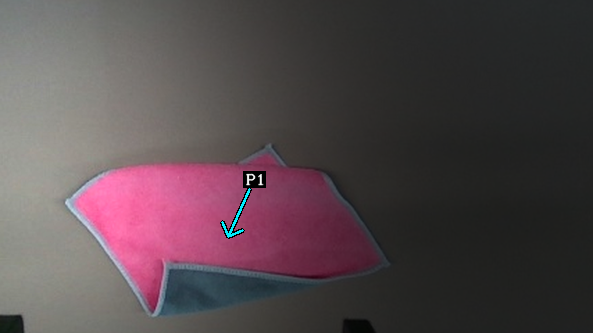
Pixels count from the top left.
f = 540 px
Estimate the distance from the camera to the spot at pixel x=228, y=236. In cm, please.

55.7 cm

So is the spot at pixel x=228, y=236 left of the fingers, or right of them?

right

